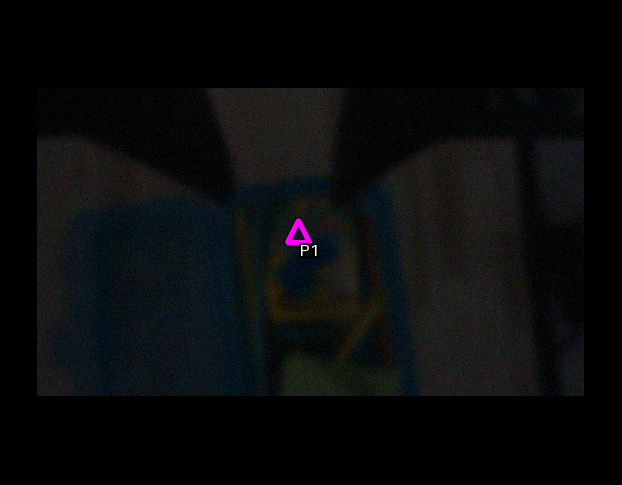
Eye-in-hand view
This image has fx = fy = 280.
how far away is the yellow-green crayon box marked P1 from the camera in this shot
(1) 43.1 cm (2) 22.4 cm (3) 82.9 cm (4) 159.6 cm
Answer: (2) 22.4 cm
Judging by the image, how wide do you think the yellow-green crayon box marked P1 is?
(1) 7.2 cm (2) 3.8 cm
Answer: (1) 7.2 cm
